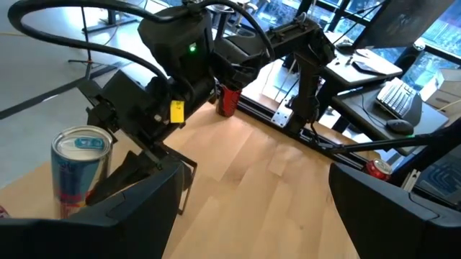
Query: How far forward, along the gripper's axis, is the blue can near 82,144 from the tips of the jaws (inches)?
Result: To be level with the blue can near 82,144, the gripper must still advance 5.1in.
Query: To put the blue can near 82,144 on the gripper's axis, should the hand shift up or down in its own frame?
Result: In the gripper frame, pointing straight at the blue can near 82,144 requires the gripper to move down.
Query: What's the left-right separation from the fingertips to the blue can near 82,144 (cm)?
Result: Seen from the wrist camera, the blue can near 82,144 is offset from the fingertips by 17.0cm to the left.
